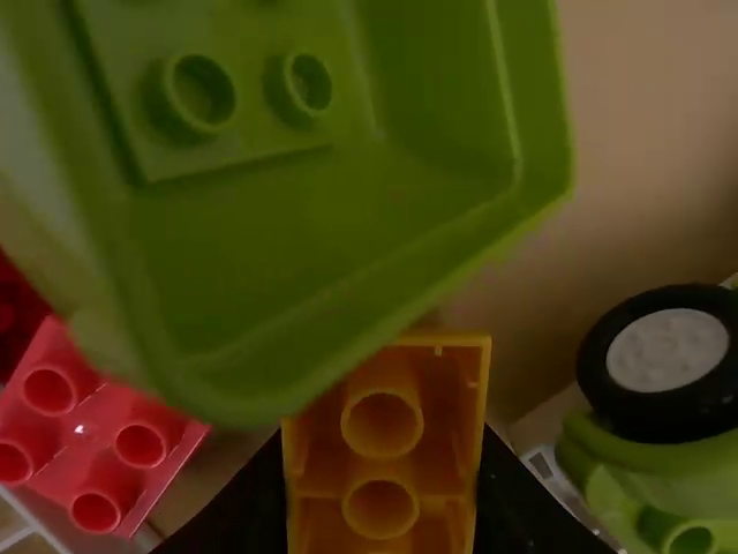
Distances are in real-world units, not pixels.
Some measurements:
dist the spot at (434, 336) to the spot at (17, 380) = 6.6cm
viewer distance to the spot at (506, 167) = 6.9cm
the spot at (434, 336) distance to camera = 7.3cm
closest to lens, the spot at (650, 244) or the spot at (17, 380) = the spot at (17, 380)
depth at the spot at (645, 287) = 9.3cm
the spot at (578, 25) to the spot at (506, 167) dist = 3.3cm
the spot at (578, 25) distance from lens = 7.9cm
distance from camera to the spot at (569, 304) = 9.5cm
